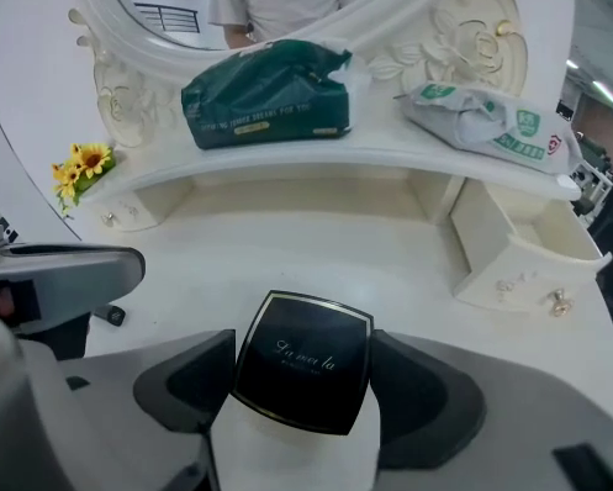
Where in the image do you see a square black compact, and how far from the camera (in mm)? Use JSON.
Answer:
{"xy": [304, 362], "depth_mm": 95}

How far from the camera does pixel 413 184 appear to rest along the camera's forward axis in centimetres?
23.1

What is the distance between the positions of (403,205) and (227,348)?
0.760 feet

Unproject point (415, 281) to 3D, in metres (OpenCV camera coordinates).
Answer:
(0.096, 0.032, 0.151)

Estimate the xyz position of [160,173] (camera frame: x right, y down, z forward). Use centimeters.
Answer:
(-15.7, -7.8, 16.3)

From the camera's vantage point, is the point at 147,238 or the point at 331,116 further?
the point at 147,238

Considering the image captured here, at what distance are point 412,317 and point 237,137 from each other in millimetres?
210

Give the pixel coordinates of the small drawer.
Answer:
(519, 251)

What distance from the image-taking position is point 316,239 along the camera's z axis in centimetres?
19.5

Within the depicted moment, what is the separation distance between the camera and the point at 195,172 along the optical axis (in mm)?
161

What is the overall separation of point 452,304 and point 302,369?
131 mm

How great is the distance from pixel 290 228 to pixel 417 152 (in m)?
0.145

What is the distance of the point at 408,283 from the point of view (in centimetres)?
15.1

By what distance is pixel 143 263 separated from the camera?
7.82 inches

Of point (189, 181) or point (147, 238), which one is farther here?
point (189, 181)

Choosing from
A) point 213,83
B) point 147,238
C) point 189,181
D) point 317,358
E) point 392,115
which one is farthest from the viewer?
point 189,181

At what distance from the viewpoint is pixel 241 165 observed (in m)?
0.154

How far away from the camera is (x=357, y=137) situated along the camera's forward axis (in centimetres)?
14.2

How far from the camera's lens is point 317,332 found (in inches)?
3.96
